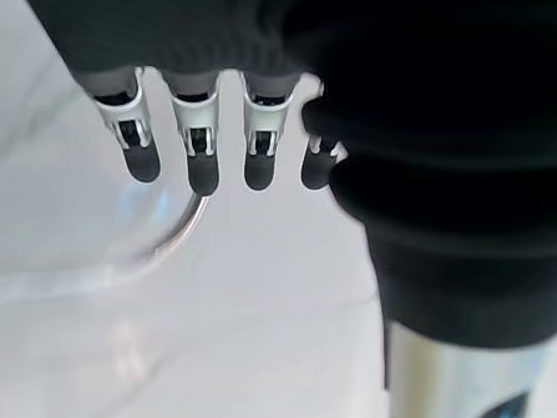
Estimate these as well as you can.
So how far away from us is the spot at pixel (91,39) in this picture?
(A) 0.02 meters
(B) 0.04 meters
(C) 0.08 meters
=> C
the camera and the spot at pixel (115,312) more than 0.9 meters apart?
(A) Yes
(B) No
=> B
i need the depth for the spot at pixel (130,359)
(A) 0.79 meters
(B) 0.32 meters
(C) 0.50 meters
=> C
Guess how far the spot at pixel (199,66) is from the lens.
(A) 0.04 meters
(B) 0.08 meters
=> B
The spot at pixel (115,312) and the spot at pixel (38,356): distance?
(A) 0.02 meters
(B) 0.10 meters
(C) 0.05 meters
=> B
